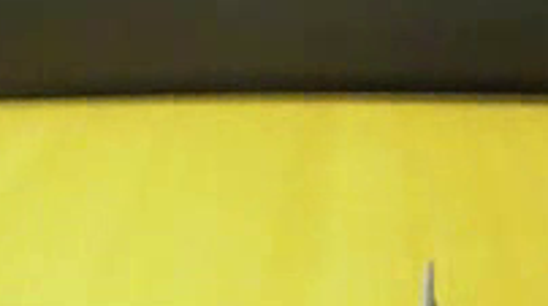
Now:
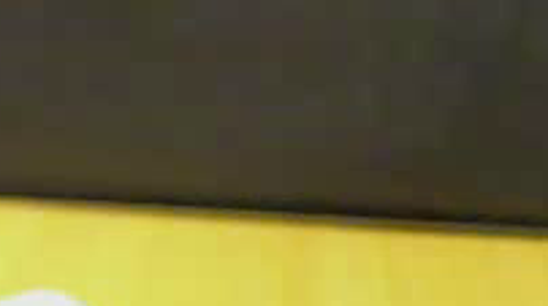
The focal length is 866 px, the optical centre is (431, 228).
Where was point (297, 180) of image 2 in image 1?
[313, 60]
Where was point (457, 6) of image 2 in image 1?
out of view
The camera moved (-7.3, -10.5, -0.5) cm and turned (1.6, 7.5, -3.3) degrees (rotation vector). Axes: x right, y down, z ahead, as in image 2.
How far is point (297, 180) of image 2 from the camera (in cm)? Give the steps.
In image 1: (313, 60)
Lens distortion: too large to triangulate
Depth by eye ≈ 70.8 cm
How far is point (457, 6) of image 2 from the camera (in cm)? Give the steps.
In image 1: out of view, so can't triangulate
Depth by eye ≈ 63.8 cm
